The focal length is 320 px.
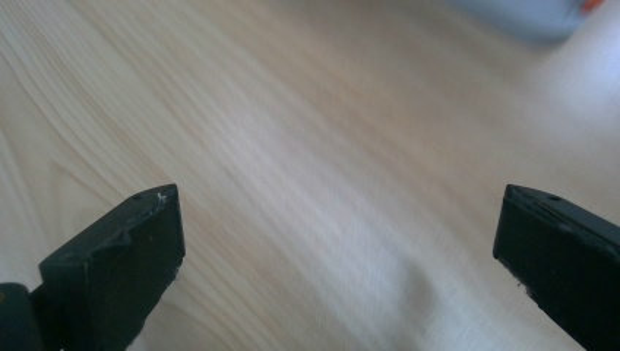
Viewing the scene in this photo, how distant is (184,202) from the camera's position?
141mm

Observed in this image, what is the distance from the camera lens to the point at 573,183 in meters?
0.148

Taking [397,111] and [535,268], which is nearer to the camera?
[535,268]

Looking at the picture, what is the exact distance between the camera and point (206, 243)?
0.439 ft

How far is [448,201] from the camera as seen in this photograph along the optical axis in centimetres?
14.3

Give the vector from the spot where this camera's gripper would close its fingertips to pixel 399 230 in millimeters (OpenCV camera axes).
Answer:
(30, 17, 25)

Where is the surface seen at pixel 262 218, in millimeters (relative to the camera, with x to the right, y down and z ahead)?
(-20, 19, 139)

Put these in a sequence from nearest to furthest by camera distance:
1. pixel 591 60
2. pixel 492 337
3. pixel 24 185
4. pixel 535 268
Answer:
1. pixel 535 268
2. pixel 492 337
3. pixel 24 185
4. pixel 591 60

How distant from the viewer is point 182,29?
0.625 ft

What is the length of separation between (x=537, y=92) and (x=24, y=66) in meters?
0.283

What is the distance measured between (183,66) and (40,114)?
0.247ft

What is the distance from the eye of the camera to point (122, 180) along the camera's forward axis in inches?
5.74

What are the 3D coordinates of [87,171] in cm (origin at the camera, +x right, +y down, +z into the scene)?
(-10.4, -0.2, 14.7)

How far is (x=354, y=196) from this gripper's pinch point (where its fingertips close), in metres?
0.033

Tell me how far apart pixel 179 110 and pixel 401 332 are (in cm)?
14.5

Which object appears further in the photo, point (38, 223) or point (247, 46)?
point (247, 46)

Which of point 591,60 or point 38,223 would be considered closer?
point 38,223

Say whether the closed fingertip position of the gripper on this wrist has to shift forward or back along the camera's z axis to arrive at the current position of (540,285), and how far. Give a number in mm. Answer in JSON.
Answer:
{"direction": "back", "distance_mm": 38}

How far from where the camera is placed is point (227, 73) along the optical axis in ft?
0.575

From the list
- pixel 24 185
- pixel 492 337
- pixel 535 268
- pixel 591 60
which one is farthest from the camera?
pixel 591 60

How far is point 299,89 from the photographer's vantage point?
0.170 m

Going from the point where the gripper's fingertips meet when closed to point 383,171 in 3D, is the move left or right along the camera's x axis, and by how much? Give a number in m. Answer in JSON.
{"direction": "right", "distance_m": 0.026}

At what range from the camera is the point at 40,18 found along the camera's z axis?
0.193 m

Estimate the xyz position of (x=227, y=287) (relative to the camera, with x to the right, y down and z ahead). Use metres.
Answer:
(-0.033, 0.045, 0.126)

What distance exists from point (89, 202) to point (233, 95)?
84 millimetres

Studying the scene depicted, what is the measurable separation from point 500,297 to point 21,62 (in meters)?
0.267

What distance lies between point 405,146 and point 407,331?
0.082 m
